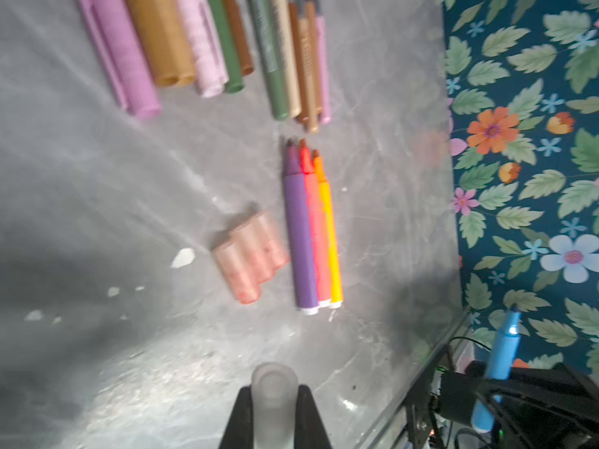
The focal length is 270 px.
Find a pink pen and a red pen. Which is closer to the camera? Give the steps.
Pink pen: at (107, 17), depth ≈ 11.6 cm
Red pen: at (311, 178), depth ≈ 20.8 cm
Depths: 11.6 < 20.8
Answer: pink pen
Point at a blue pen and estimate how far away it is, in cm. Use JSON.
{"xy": [506, 339], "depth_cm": 22.2}
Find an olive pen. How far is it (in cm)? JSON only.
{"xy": [273, 70], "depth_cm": 19.0}
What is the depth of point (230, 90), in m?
0.169
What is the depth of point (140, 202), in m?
0.133
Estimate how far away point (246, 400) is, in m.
0.083
